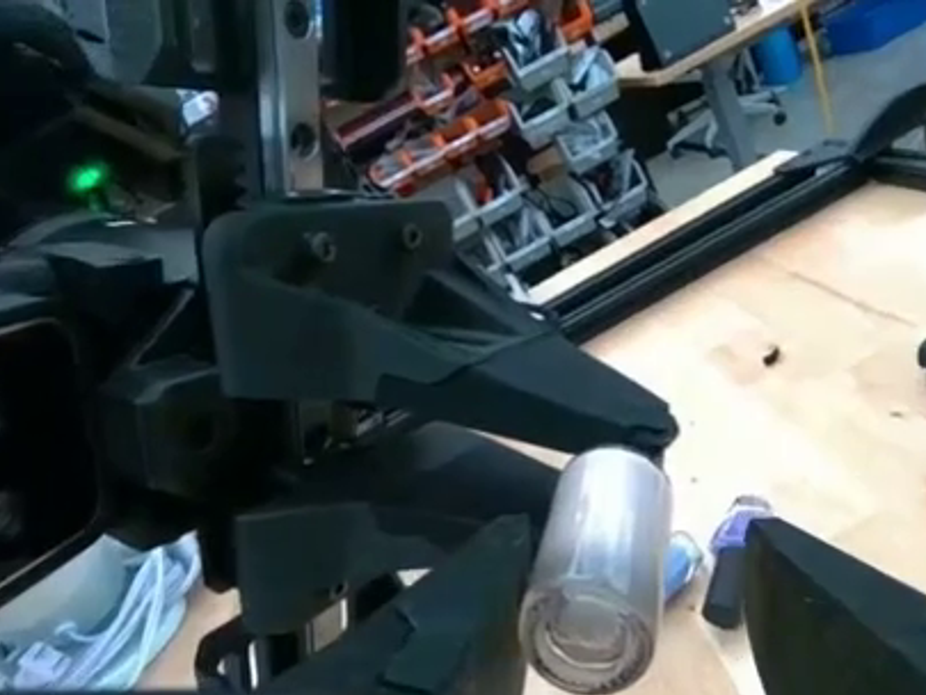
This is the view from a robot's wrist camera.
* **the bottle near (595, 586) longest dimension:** 4 cm
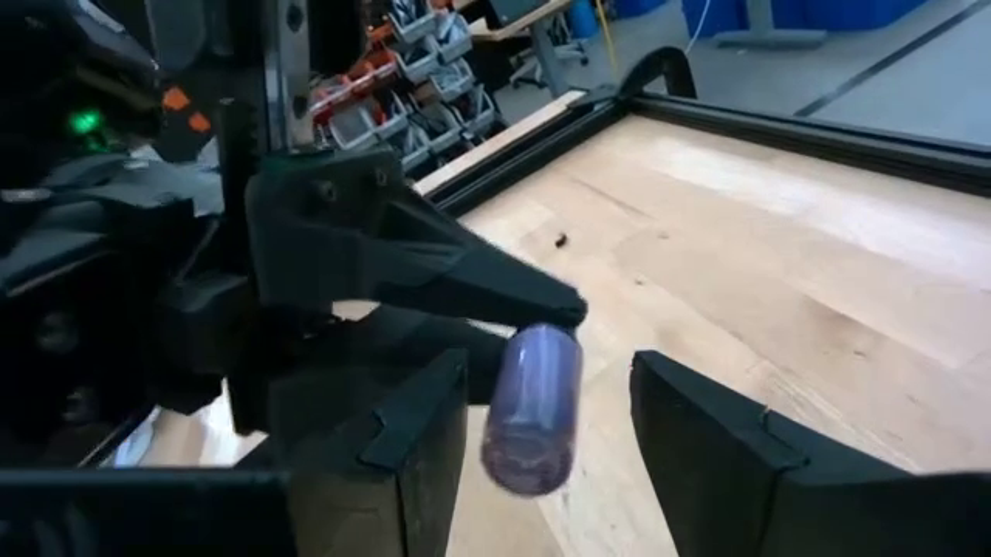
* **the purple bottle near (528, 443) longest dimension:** 4 cm
